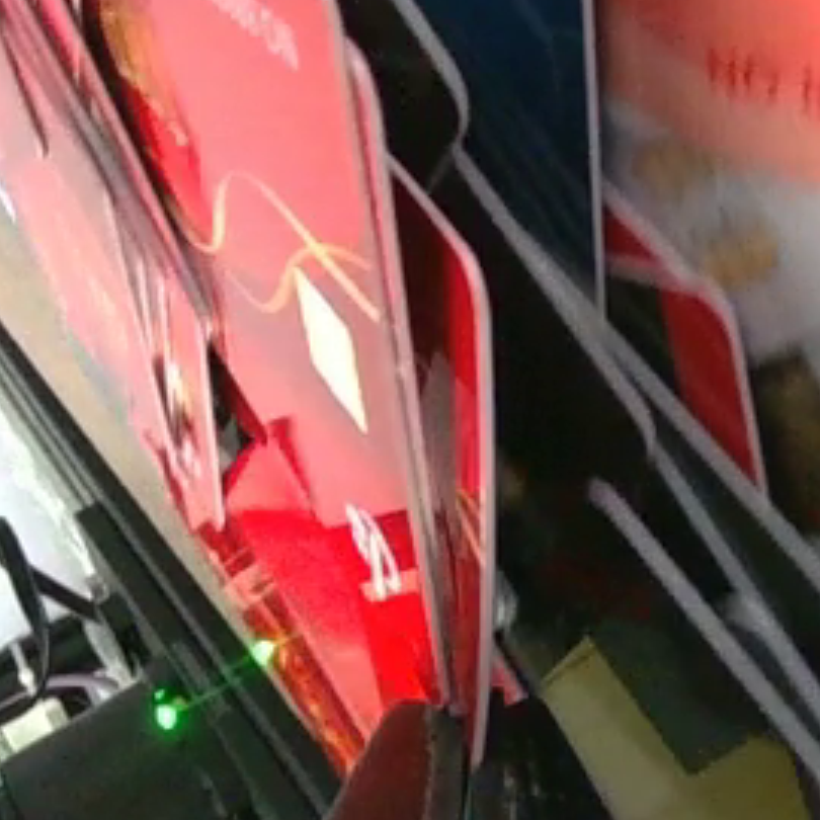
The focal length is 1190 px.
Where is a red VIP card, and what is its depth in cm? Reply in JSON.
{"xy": [444, 277], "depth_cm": 8.5}
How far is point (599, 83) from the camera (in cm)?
7.8
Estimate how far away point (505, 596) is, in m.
0.112
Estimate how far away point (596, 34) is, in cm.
7.6
